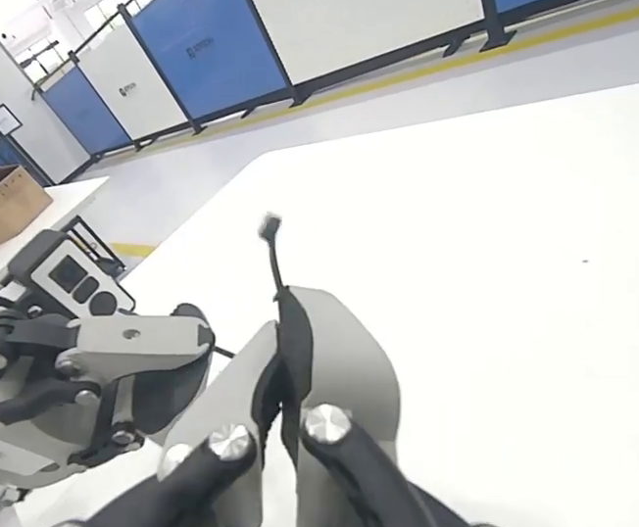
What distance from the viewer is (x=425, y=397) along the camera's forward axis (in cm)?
26.2

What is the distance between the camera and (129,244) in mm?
2535

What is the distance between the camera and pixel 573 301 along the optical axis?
0.889ft

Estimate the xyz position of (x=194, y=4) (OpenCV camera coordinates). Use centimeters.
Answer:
(-77.6, -157.8, 295.6)

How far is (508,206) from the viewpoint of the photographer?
0.368m

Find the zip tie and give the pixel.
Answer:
(272,254)

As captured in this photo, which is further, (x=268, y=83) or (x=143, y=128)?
(x=143, y=128)

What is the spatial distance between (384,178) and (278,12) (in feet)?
8.497

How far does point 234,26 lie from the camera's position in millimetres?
2916

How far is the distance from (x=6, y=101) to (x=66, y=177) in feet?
2.637

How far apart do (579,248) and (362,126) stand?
6.640 feet

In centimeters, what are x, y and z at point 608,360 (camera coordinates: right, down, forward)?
(14.8, 5.2, 23.3)

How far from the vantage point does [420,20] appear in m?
2.375

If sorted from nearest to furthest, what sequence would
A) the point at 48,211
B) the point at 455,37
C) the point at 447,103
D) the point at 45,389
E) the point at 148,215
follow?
the point at 45,389 → the point at 48,211 → the point at 447,103 → the point at 455,37 → the point at 148,215

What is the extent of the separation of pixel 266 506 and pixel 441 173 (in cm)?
33.9

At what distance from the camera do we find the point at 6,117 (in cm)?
422.7

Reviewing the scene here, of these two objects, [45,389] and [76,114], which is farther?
[76,114]

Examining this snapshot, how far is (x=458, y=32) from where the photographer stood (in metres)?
2.335
